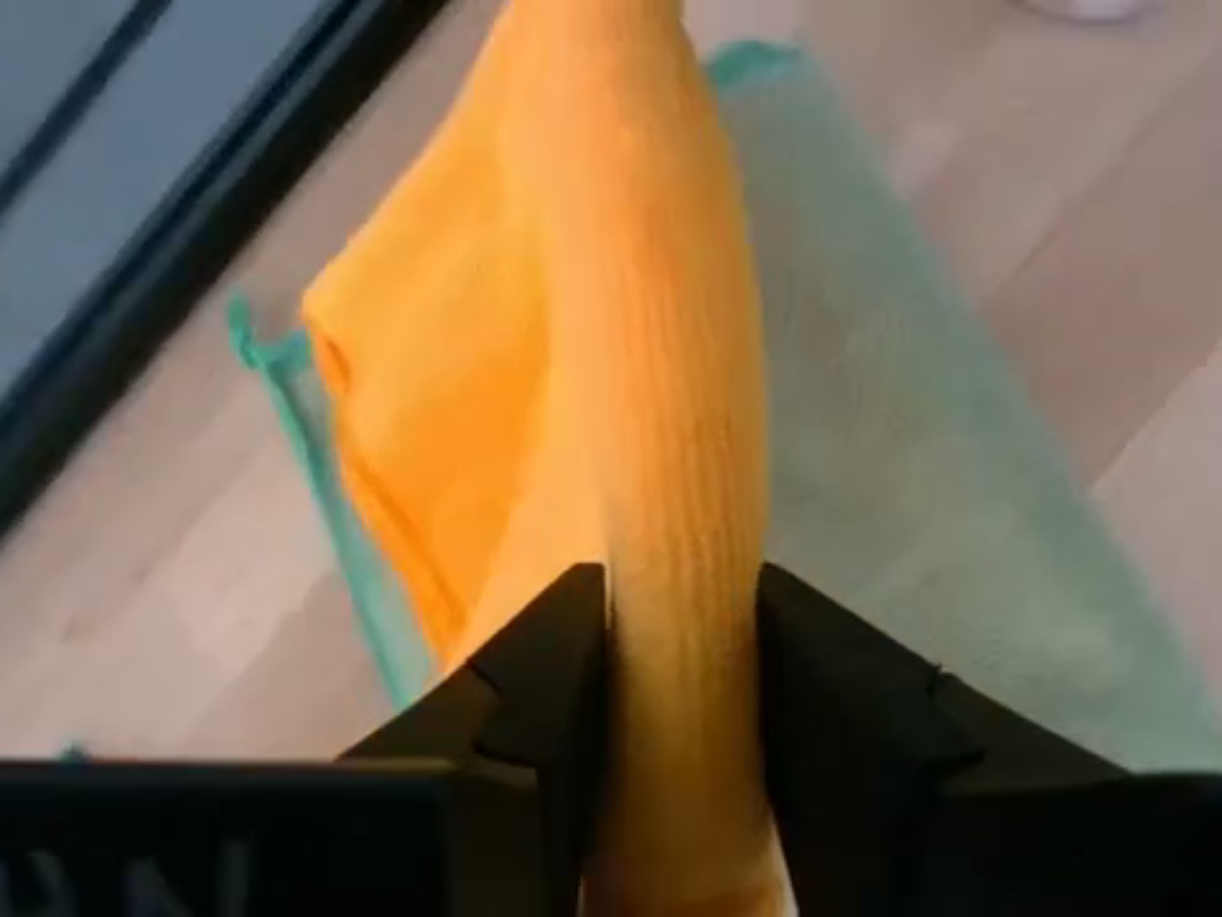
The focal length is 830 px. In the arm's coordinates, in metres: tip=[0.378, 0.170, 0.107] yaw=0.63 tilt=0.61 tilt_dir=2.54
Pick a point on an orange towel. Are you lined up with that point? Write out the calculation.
Orange towel: pixel (678, 523)
Spot straight below the gripper: (679, 610)
Gap right in the picture ≈ 0.003 m
Gap up in the picture ≈ 0.009 m
Picture right, in the arm's axes = (cos(yaw), sin(yaw)) = (cos(0.63), sin(0.63)) = (0.808, 0.589)
Picture up, in the arm's axes = (-sin(yaw), cos(yaw)) = (-0.589, 0.808)
Move = gap right * picture right + gap up * picture up = 0.003 * (0.808, 0.589) + 0.009 * (-0.589, 0.808) = (-0.003, 0.009) m
Target = tip + move = (0.378, 0.170) + (-0.003, 0.009) = (0.375, 0.179) m
Distance to move = sqrt((-0.003)^2 + 0.009^2) = 0.009 m
Lined up (within 0.02 m)? 0.009 < 0.02, so yes
